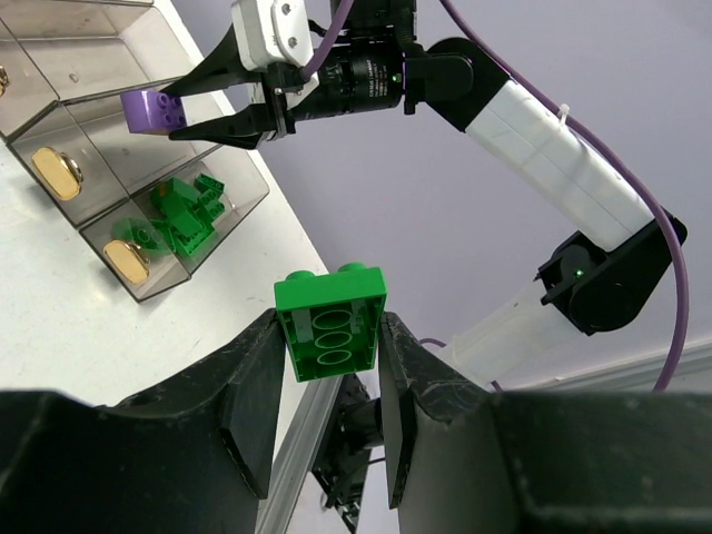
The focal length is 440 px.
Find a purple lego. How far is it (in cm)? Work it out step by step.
Pixel: (154, 114)
Opposite edges: (125, 112), (184, 112)
Span in the image = 184 - 125 = 59 px
Physical span ≈ 5.0 cm
Distance = focal length * physical span / span in the image = 440 * 5.0 / 59 = 37.3 cm
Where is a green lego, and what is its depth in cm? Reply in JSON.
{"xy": [329, 314], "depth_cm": 13.8}
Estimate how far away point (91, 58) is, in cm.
44.5
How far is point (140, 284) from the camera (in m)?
0.369
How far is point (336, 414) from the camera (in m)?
0.599
